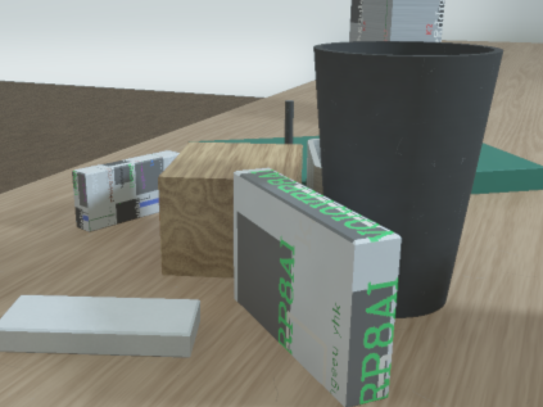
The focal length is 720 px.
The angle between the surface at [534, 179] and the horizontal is 90°.
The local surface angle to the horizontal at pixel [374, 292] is 90°.
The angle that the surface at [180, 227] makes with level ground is 90°.
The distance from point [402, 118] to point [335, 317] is 7.6 centimetres.
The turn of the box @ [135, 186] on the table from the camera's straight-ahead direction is 41°.
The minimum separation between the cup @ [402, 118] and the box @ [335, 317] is 1.7 centimetres.
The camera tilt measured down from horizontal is 16°.
